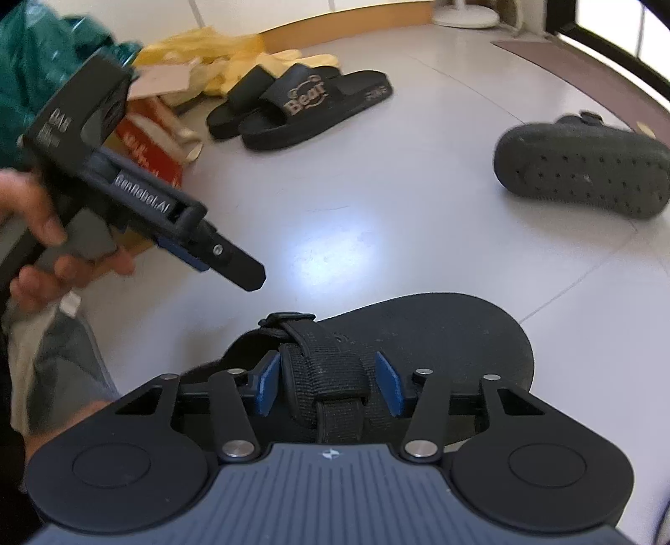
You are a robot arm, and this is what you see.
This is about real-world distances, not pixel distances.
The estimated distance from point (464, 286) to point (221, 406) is 241 millimeters.
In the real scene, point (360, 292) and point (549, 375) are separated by 186 millimeters, point to point.
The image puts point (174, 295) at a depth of 345 millimeters.
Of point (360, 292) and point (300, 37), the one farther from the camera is point (300, 37).
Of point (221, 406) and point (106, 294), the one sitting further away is point (106, 294).
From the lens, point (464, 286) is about 260 millimeters away.
